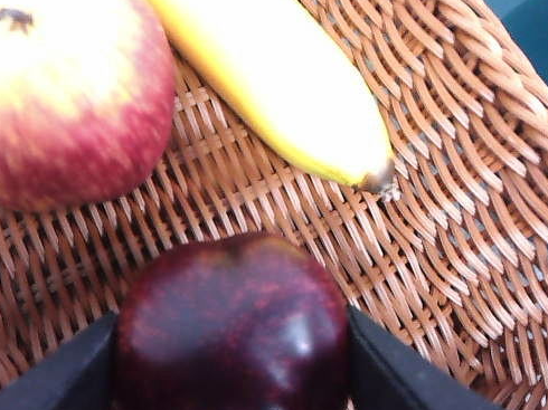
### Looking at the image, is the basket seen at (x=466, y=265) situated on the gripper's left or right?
right

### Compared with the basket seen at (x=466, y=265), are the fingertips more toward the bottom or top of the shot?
bottom

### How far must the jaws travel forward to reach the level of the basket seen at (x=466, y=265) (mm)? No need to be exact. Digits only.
39

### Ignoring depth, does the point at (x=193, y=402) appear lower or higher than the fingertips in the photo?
lower

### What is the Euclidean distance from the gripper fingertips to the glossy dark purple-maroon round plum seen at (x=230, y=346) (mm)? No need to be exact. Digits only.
23

